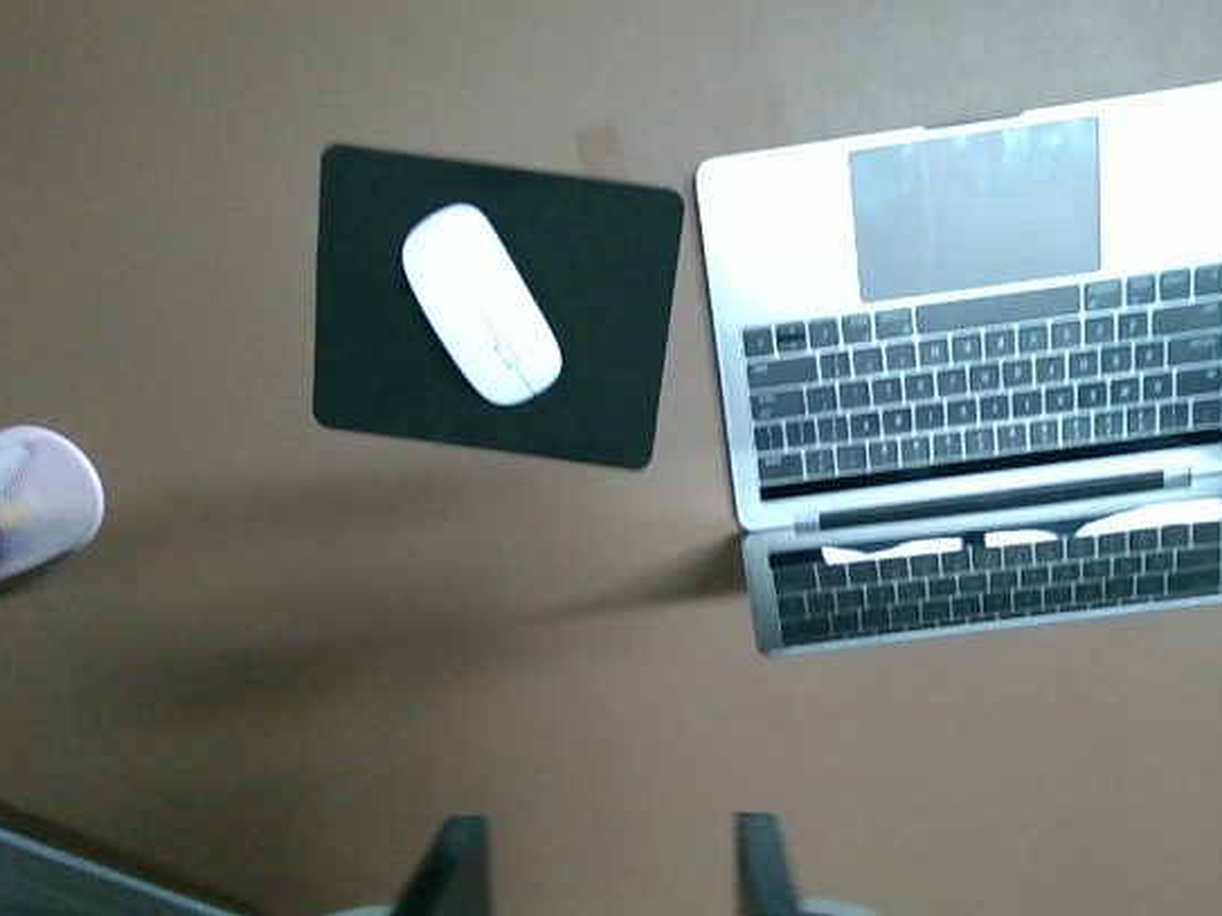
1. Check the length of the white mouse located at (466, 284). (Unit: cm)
roughly 11.2 centimetres
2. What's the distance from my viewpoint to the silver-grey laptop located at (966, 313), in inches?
roughly 19.3 inches
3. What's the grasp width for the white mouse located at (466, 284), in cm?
roughly 5.5 centimetres
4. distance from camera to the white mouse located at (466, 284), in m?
roughly 0.477 metres
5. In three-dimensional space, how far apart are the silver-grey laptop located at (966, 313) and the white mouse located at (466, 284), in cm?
roughly 27.9 centimetres
